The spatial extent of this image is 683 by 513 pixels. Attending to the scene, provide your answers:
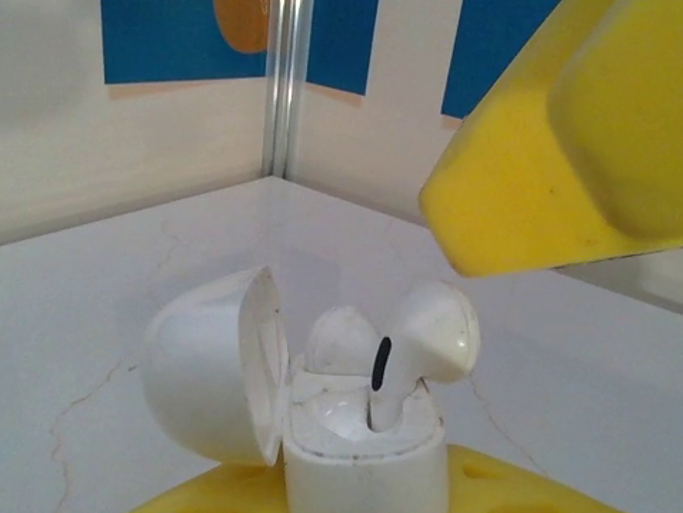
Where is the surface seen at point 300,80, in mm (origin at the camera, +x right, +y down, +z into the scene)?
(-56, -244, 789)

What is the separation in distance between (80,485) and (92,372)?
9.5cm

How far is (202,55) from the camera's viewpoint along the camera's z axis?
0.676 meters

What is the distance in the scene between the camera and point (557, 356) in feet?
1.475

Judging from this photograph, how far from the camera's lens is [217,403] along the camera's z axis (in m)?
0.061

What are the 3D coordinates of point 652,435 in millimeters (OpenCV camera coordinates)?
(211, 121, 369)

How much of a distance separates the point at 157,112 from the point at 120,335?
0.330m

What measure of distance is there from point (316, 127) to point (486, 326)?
434mm

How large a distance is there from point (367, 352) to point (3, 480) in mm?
281

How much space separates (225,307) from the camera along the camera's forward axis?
2.55 inches

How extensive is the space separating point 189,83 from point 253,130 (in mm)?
135

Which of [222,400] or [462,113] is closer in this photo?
[222,400]

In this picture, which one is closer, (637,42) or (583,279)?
(637,42)

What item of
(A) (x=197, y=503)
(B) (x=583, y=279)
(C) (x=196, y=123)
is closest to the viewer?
(A) (x=197, y=503)

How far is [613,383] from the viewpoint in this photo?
0.422 meters

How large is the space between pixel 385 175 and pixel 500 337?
0.353 meters

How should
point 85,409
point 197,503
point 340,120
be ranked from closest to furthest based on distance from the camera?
point 197,503
point 85,409
point 340,120

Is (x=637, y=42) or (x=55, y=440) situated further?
(x=55, y=440)

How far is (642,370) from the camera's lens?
44.4cm

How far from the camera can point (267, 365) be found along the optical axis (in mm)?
74

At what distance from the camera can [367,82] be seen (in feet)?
2.431

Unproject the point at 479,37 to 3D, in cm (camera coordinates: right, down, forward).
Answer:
(16.0, -25.4, 64.9)

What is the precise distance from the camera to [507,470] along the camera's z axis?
0.074 meters
